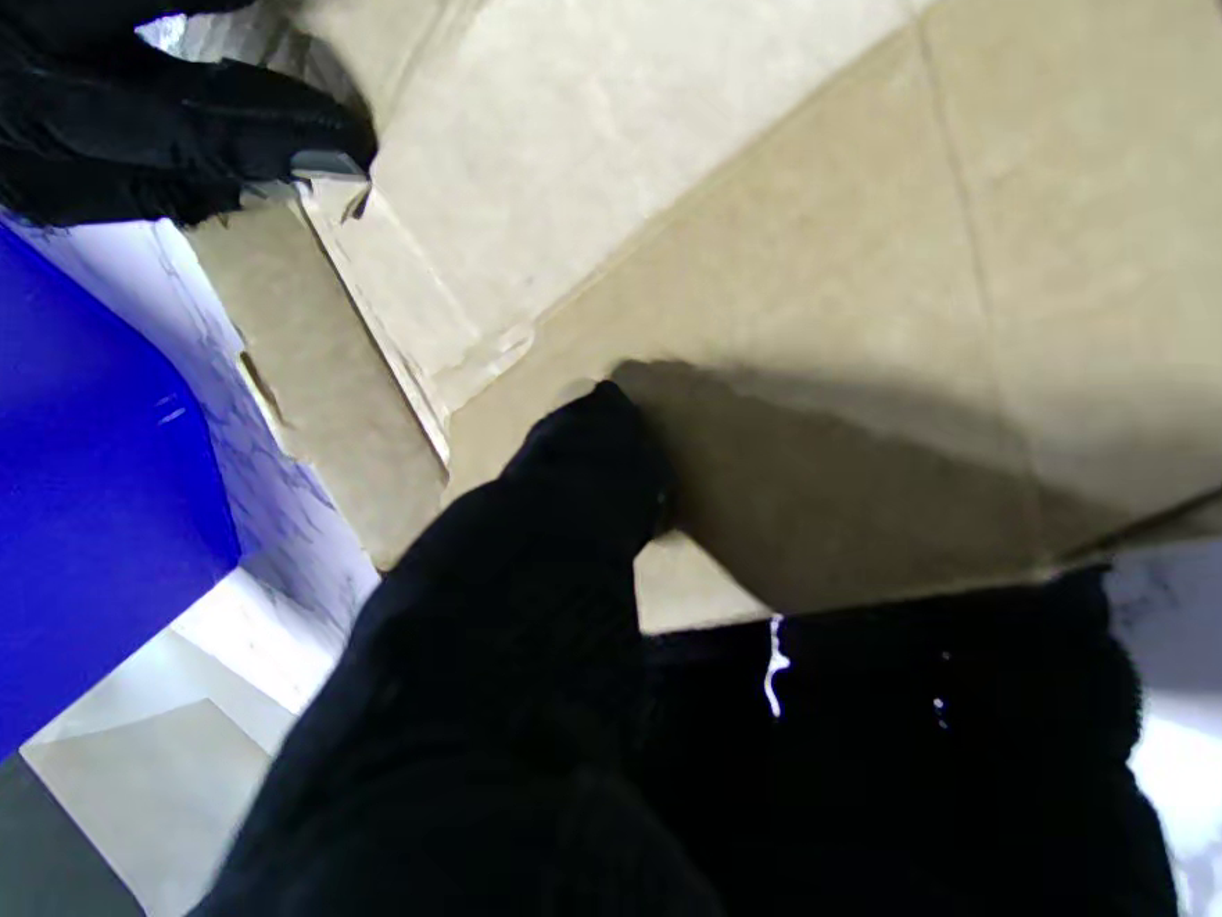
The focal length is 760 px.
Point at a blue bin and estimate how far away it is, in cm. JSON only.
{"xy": [18, 533], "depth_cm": 24.9}
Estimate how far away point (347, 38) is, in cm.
14.4
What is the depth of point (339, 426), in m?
0.189
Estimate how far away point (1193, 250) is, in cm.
7.3
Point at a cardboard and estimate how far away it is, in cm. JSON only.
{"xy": [1029, 269], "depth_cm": 8.3}
